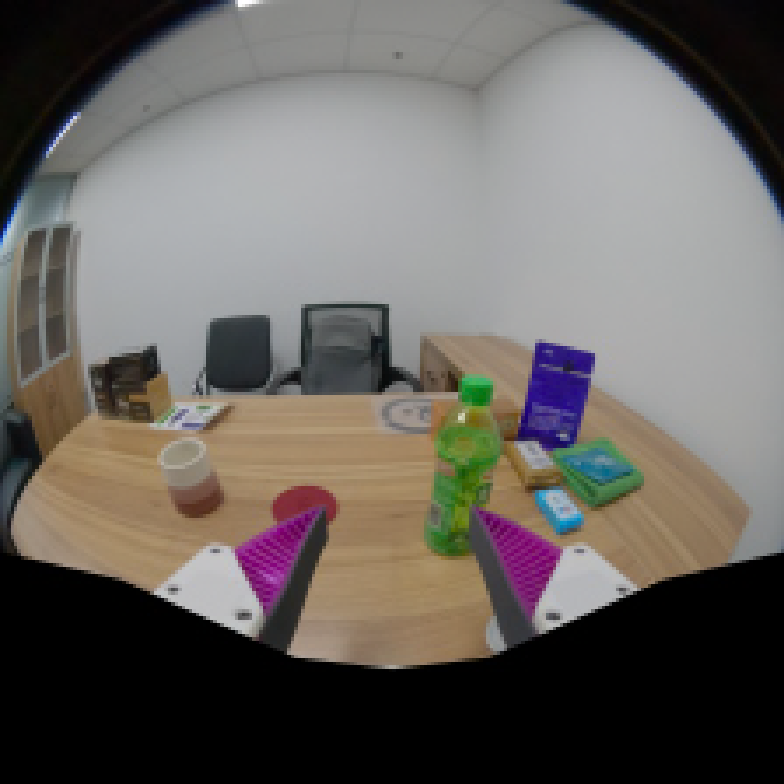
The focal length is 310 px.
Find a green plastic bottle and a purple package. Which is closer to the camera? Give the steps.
Green plastic bottle: pixel (470, 446), depth ≈ 24.8 cm
Purple package: pixel (558, 386), depth ≈ 49.1 cm
Comparison: 24.8 < 49.1
Answer: green plastic bottle
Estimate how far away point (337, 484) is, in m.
0.427
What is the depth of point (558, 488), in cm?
41.3
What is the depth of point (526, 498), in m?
0.397
